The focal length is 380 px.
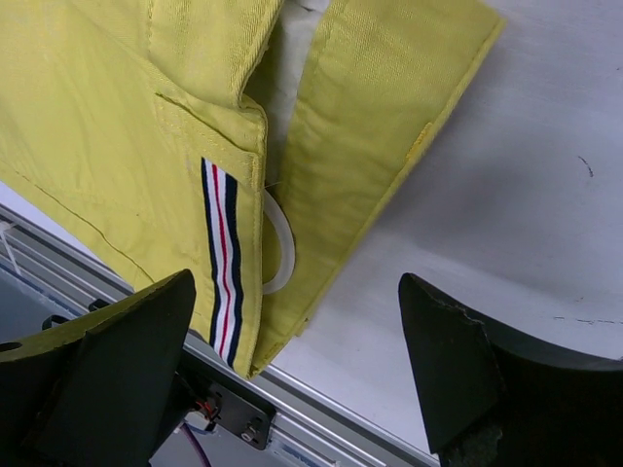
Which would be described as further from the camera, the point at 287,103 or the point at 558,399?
the point at 287,103

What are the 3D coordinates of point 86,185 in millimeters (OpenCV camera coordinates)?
(-134, -32, 224)

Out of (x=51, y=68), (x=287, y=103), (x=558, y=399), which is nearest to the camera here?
(x=558, y=399)

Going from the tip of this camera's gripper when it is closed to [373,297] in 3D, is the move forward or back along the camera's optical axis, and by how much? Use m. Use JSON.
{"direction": "forward", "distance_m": 0.043}

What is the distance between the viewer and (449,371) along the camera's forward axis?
0.323ft

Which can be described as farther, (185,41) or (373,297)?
(373,297)

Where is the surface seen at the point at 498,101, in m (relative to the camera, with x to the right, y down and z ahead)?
(0.061, -0.045, 0.123)

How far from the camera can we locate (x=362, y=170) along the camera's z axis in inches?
4.65

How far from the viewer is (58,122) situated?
208 mm

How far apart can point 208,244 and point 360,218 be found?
0.072m

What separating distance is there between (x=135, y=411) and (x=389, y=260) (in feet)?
0.385

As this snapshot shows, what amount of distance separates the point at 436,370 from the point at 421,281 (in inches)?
1.36

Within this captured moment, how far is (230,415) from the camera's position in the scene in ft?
1.129

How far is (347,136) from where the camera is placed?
0.369 feet

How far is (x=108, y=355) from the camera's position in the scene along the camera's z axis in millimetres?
87

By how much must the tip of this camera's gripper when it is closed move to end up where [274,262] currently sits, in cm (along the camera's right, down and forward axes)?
(-1.1, -0.6, 2.9)

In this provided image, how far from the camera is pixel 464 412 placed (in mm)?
88

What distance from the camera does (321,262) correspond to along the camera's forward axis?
0.168 meters

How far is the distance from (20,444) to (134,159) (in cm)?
14.9

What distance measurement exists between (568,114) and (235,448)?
0.397 metres

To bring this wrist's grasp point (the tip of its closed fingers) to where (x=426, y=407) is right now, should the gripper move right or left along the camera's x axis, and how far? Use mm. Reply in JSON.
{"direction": "right", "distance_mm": 42}

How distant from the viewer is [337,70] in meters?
0.101

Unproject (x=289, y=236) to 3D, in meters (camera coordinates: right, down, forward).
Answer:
(-0.010, -0.001, 0.165)

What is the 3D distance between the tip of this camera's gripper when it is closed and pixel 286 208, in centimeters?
3.0

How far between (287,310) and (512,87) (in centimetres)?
14.0

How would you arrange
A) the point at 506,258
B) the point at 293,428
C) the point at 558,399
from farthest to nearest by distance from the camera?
the point at 293,428 → the point at 506,258 → the point at 558,399

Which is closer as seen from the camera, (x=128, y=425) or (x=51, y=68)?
(x=128, y=425)
